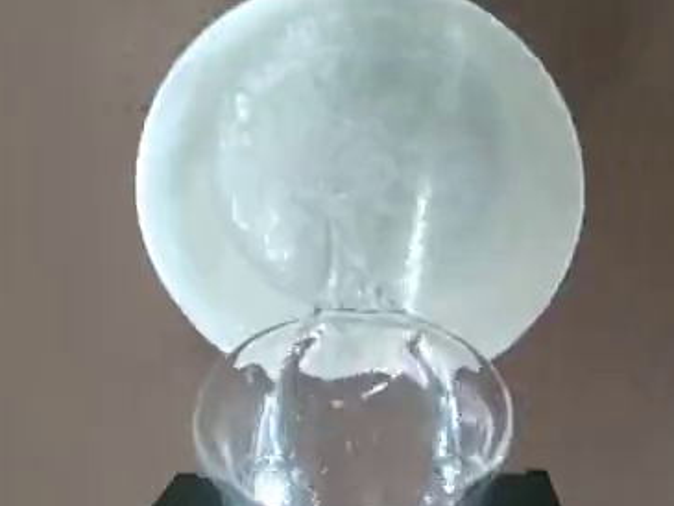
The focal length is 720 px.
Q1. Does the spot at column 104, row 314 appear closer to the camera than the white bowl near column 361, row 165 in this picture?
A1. no

